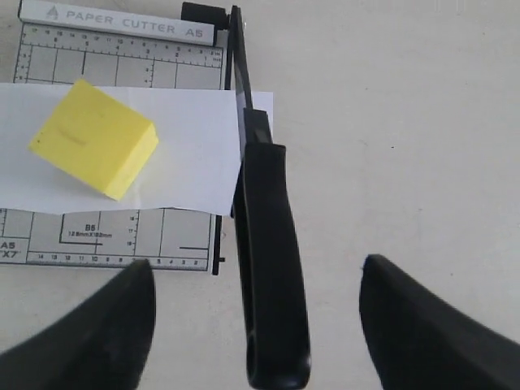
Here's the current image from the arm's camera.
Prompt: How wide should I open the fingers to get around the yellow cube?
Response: around 7.6 cm

